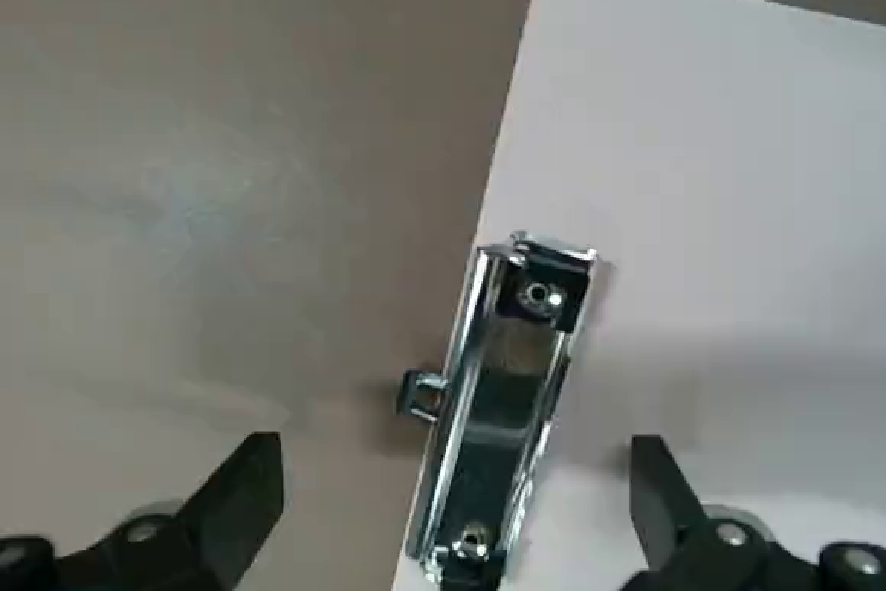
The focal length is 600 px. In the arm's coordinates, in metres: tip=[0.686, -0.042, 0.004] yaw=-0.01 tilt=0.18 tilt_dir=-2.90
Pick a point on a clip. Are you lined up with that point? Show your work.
Clip: at (491, 403)
Going straight down, the gripper lands at: (460, 444)
Error right in the picture ≈ 0.008 m
Error up in the picture ≈ 0.012 m
Picture right, in the arm's axes = (cos(yaw), sin(yaw)) = (cos(-0.01), sin(-0.01)) = (1.000, -0.010)
Picture up, in the arm's axes = (-sin(yaw), cos(yaw)) = (0.010, 1.000)
Move = error right × picture right + error up × picture up = 0.008 × (1.000, -0.010) + 0.012 × (0.010, 1.000) = (0.008, 0.012) m
Target = tip + move = (0.686, -0.042) + (0.008, 0.012) = (0.694, -0.030) m
Distance to move = √(0.008² + 0.012²) = 0.014 m
Lined up (within 0.02 m)? 0.014 < 0.02, so yes
